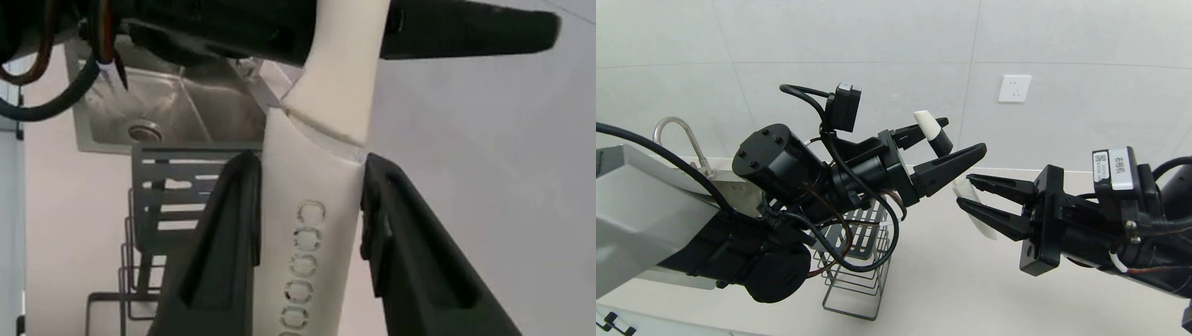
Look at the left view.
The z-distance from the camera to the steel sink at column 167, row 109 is 39.7 inches.
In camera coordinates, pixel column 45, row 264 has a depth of 17.0 inches.
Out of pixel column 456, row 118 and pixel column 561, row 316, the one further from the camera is pixel column 456, row 118.
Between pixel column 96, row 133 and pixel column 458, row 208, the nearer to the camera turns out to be pixel column 96, row 133.
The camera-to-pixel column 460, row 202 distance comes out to 29.3 inches.
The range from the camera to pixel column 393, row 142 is 35.0 inches.
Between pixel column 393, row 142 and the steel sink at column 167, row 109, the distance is 19.0 inches.
